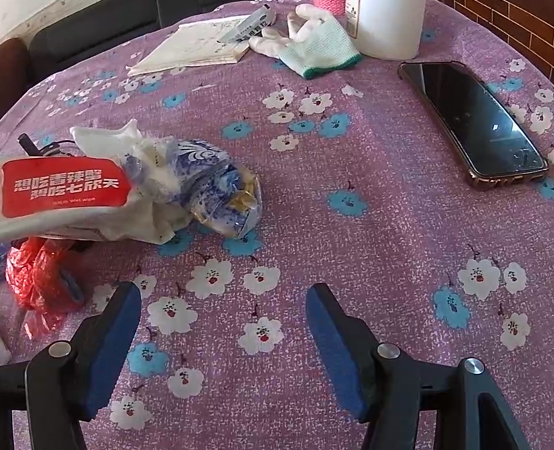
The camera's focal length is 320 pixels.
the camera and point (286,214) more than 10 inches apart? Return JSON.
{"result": false}
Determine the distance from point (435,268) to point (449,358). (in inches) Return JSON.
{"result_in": 1.8}
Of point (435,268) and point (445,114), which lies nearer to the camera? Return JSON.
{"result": "point (435,268)"}
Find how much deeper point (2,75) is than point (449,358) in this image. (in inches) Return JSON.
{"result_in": 36.3}
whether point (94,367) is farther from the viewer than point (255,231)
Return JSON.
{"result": false}
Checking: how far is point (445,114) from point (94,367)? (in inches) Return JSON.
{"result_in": 10.1}
